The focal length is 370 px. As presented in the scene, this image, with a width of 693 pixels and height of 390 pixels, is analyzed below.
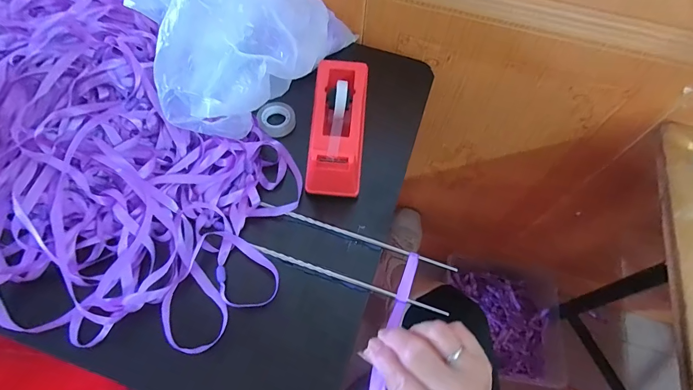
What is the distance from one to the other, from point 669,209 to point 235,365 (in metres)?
0.553

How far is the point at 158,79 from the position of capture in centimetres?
37.9

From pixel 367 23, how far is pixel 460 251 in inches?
28.96

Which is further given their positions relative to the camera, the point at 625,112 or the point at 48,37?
the point at 625,112

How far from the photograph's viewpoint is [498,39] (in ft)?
1.683

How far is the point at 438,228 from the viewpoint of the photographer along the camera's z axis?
42.55 inches

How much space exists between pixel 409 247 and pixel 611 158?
463 millimetres

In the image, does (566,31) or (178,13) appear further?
(566,31)

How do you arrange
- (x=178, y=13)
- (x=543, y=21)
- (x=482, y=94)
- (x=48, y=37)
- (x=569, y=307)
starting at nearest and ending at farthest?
(x=178, y=13)
(x=48, y=37)
(x=543, y=21)
(x=482, y=94)
(x=569, y=307)

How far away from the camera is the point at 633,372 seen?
1.058 meters

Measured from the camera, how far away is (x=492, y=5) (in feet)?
1.575

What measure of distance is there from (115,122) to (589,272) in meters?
1.110

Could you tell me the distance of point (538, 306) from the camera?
3.329 feet

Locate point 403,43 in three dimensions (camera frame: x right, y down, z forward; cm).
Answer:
(8.7, -23.0, 56.4)

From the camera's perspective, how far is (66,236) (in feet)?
1.169

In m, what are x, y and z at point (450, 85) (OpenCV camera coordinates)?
(0.168, -0.177, 0.601)

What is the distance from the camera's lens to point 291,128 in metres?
0.474

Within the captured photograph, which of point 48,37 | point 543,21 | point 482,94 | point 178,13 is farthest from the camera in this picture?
point 482,94

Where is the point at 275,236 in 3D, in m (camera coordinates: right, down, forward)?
(-0.078, 0.045, 0.406)

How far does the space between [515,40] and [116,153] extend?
516 mm

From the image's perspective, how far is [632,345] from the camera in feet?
3.526

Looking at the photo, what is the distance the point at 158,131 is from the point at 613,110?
629 mm

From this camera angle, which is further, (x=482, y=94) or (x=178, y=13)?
(x=482, y=94)
